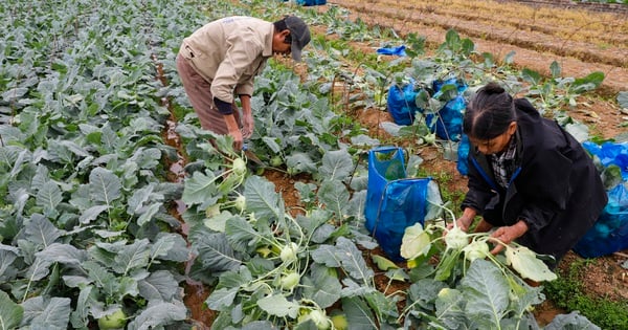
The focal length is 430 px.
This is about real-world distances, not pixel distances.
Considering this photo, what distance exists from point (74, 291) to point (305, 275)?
1.33 m

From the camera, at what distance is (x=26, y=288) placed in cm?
233

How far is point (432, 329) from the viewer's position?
2.01 metres

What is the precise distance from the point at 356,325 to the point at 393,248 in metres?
0.73

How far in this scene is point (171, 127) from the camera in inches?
210

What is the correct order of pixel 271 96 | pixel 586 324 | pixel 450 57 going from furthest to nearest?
pixel 450 57 > pixel 271 96 > pixel 586 324

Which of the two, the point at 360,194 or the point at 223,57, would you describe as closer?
the point at 360,194

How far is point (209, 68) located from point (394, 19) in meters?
11.1

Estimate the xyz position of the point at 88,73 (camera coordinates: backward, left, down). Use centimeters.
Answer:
(-617, 326, -132)

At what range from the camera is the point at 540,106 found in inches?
184

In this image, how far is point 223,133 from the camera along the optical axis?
12.7 ft

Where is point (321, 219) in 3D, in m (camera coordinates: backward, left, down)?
(-2.59, -0.05, 0.33)

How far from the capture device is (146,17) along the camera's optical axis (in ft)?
36.2

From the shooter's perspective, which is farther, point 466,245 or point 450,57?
point 450,57

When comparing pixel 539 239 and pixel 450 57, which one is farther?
pixel 450 57

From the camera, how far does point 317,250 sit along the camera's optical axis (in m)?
2.42

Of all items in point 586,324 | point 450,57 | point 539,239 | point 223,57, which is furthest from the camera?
point 450,57

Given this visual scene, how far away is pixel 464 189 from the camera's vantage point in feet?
12.5

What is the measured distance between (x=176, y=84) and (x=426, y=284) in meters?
4.83

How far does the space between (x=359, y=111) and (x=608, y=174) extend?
301 cm

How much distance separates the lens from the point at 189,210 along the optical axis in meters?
3.07

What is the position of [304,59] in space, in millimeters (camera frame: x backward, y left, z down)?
(-7176, 167, -1779)

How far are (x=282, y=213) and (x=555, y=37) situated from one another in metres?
10.7
